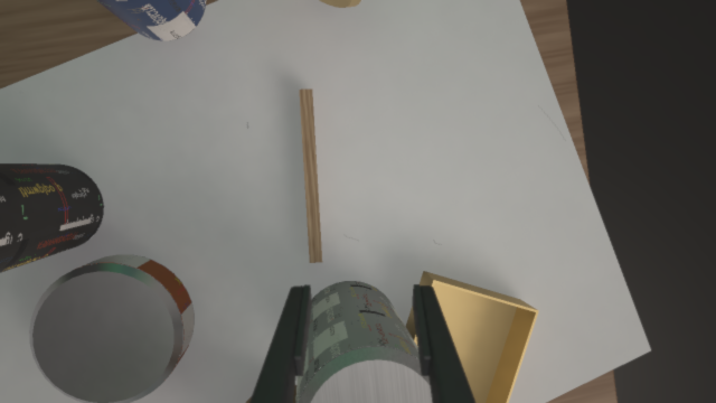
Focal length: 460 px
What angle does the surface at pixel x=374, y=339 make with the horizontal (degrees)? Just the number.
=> 90
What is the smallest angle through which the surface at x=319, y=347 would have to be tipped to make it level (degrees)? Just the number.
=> 90
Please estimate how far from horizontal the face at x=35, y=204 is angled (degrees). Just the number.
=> 90
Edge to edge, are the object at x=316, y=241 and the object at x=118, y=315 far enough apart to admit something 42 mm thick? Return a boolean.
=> True
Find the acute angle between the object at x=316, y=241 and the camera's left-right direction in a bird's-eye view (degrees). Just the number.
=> 87
